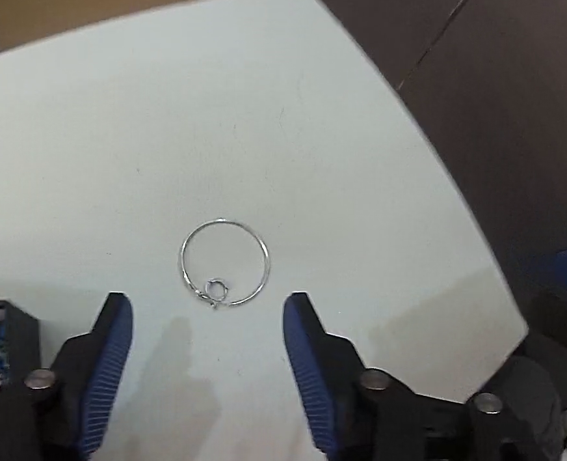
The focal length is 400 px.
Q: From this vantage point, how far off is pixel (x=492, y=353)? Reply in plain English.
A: Looking through the camera, pixel (x=492, y=353) is about 10.2 inches away.
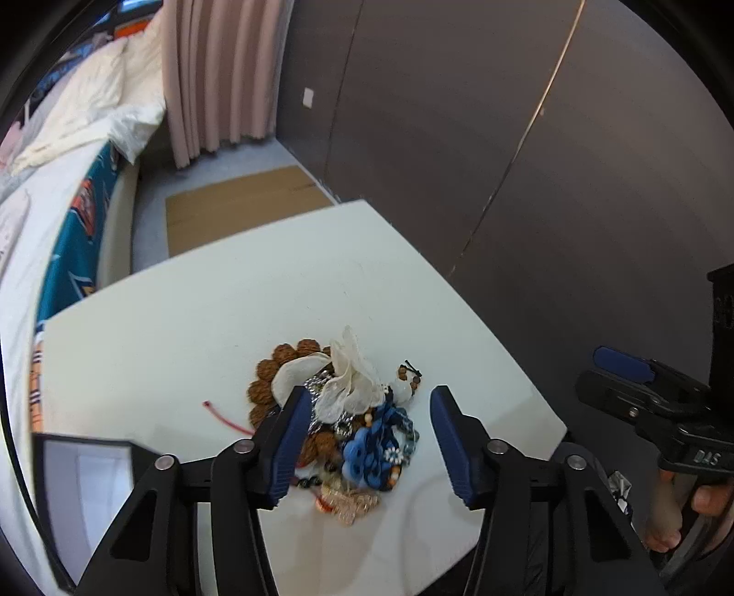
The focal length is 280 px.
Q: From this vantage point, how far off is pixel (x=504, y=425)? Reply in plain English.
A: Looking through the camera, pixel (x=504, y=425) is about 8.3 inches away.
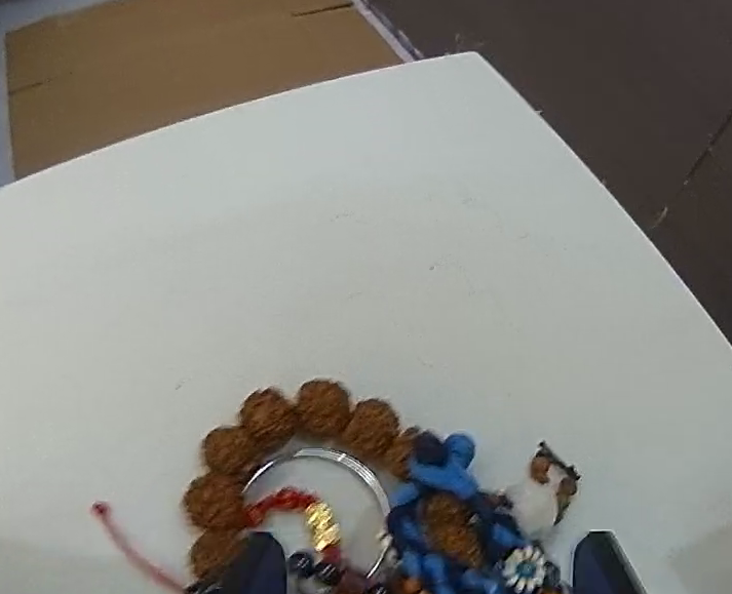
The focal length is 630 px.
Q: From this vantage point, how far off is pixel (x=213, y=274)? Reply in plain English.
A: Looking through the camera, pixel (x=213, y=274) is about 9.5 inches away.
